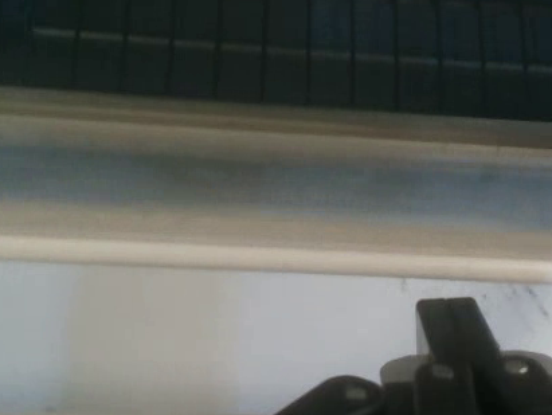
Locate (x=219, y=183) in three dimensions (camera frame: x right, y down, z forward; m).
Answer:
(-0.029, -0.012, 0.417)

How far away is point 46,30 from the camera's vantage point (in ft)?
1.46

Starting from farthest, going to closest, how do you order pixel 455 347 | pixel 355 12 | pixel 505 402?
pixel 355 12, pixel 455 347, pixel 505 402

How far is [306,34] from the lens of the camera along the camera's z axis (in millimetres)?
457

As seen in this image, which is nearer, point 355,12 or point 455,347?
point 455,347

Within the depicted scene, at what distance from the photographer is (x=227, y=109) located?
426 mm

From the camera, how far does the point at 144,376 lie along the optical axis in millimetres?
395

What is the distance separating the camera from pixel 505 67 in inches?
18.09

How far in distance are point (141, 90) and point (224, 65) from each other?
4.7 cm

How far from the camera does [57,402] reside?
1.271ft

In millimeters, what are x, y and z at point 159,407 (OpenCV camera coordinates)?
(-56, 96, 391)

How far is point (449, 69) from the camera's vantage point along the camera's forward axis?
45.7cm

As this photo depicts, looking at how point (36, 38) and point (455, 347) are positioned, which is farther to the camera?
point (36, 38)

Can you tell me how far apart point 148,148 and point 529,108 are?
0.694ft

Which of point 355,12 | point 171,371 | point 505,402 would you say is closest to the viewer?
point 505,402

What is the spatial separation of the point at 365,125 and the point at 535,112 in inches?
3.87

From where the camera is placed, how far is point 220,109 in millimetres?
426

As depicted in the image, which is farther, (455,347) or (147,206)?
(147,206)

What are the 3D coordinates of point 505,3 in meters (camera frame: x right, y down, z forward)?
(0.134, -0.119, 0.472)

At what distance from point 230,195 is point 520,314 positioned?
16.3 centimetres

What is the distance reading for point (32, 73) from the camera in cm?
43.5

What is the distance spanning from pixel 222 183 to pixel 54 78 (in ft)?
0.35

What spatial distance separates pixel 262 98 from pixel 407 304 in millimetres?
135
